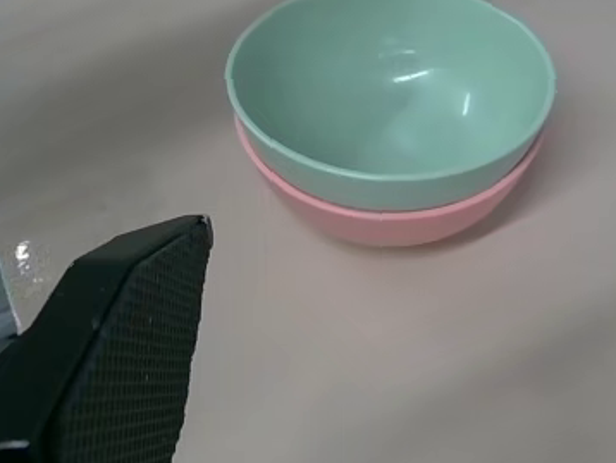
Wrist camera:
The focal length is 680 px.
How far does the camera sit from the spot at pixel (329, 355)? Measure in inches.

11.1

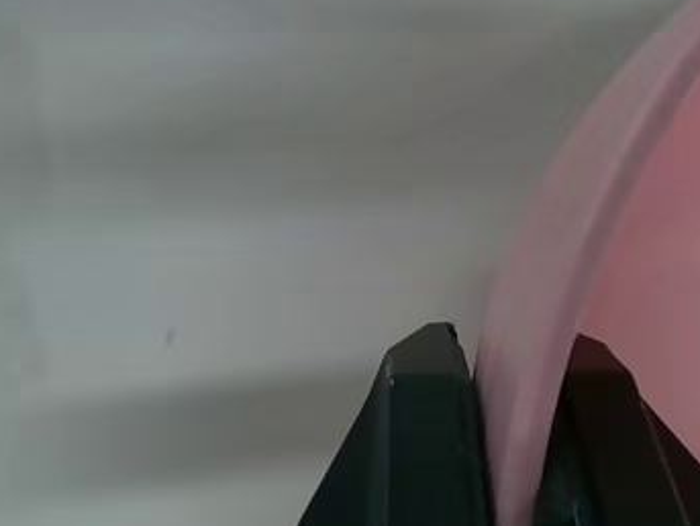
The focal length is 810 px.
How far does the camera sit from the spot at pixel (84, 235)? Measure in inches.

5.5

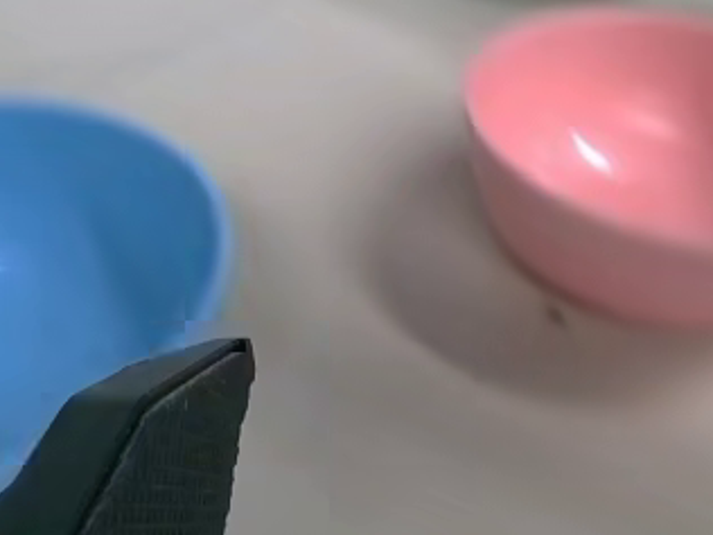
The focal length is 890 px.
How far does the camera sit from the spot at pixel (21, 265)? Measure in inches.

10.6

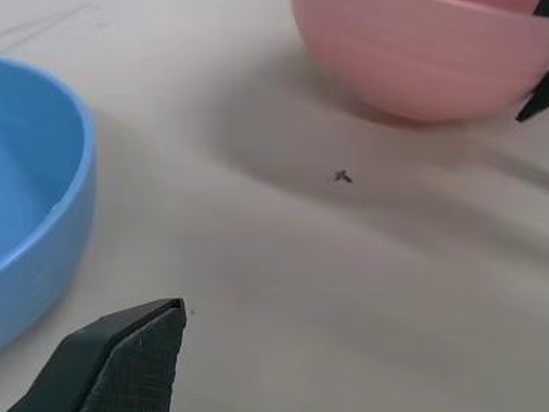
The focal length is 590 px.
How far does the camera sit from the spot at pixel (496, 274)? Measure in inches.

8.8

